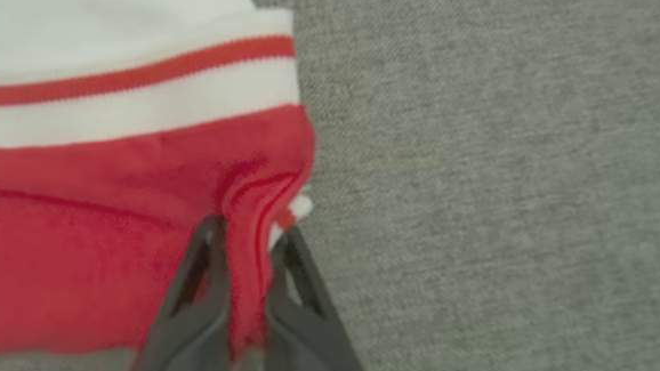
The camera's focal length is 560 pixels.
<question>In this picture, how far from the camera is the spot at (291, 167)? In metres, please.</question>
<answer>0.105 m</answer>
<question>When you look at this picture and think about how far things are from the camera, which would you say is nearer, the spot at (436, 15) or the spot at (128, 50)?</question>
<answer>the spot at (128, 50)</answer>
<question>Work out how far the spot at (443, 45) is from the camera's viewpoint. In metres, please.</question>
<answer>0.128 m</answer>
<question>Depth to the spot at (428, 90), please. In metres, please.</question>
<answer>0.124 m</answer>
